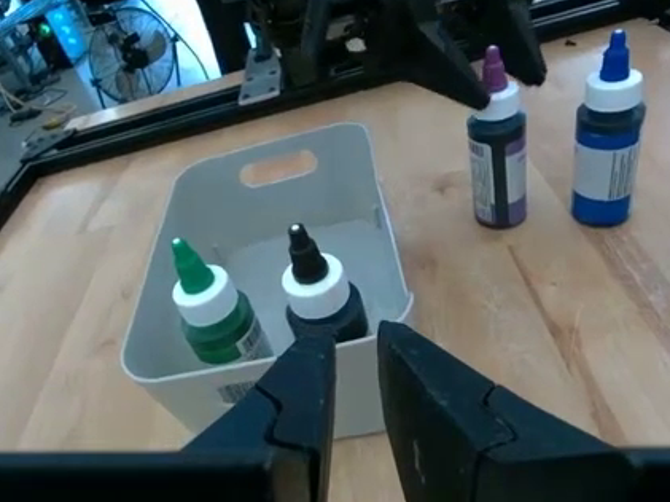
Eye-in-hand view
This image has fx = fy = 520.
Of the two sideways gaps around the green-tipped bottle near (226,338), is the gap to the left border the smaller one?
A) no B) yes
B)
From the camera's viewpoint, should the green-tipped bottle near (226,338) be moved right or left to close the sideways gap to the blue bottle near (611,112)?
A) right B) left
A)
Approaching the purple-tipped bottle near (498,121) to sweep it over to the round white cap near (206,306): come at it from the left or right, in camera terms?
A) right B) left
A)
